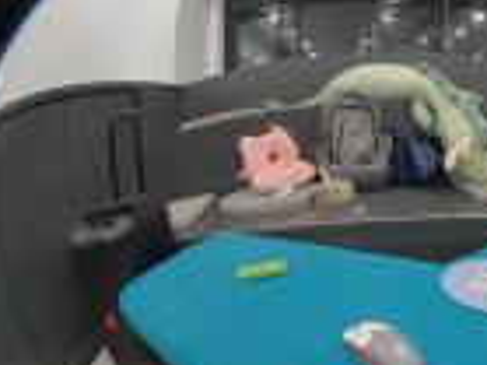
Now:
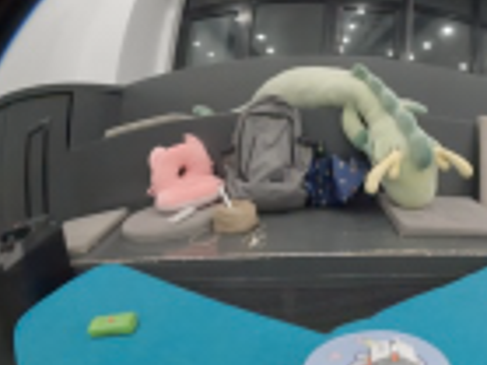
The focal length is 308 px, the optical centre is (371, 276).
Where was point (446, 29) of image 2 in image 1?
[477, 16]
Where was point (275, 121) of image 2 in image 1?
[357, 112]
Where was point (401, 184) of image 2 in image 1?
[470, 163]
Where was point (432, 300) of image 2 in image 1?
out of view
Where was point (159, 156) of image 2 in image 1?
[249, 144]
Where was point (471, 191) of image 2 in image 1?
out of view
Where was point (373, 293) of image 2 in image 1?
[458, 249]
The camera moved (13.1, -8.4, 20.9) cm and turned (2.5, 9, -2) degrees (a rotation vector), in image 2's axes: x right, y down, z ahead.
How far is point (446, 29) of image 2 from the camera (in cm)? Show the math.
Same point in image 1: (477, 16)
Lens distortion: too large to triangulate
Depth ≈ 218.2 cm
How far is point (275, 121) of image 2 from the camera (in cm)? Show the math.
Same point in image 1: (357, 112)
Lens distortion: too large to triangulate
Depth ≈ 100.8 cm
